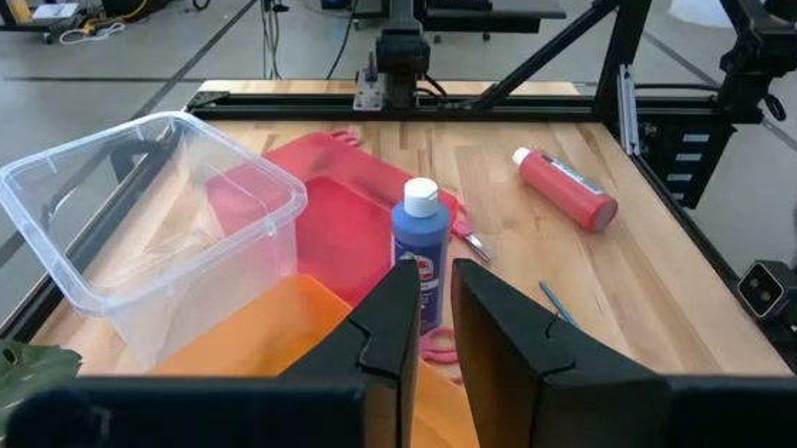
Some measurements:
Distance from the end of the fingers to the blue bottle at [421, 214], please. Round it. Approx. 27cm
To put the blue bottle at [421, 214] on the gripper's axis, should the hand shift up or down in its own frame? Down
